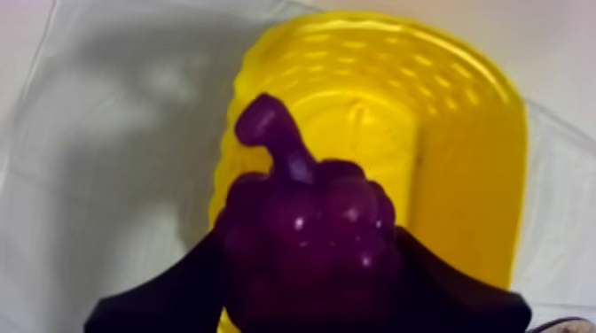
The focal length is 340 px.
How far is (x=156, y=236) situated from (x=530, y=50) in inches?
17.81

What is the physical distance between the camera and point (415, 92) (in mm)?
269

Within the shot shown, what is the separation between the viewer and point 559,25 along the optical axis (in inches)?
13.02

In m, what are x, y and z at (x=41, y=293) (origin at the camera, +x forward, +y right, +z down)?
(0.263, -0.265, 0.128)

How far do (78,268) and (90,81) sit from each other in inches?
7.15

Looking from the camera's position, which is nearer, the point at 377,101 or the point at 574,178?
the point at 377,101

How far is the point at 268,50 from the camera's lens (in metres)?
0.19

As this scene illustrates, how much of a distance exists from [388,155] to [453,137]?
0.06m

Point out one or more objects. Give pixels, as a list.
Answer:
- grapes [310,235]

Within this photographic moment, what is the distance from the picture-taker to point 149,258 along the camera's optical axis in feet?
0.91

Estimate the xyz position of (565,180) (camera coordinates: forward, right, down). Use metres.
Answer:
(0.315, 0.317, 0.013)

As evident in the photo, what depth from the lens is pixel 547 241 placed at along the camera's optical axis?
30.8 cm

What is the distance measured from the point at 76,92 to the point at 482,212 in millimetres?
370

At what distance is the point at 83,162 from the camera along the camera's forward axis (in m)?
0.28

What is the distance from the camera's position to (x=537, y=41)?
0.33 meters

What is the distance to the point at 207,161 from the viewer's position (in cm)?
28.7

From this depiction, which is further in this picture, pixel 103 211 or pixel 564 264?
pixel 564 264
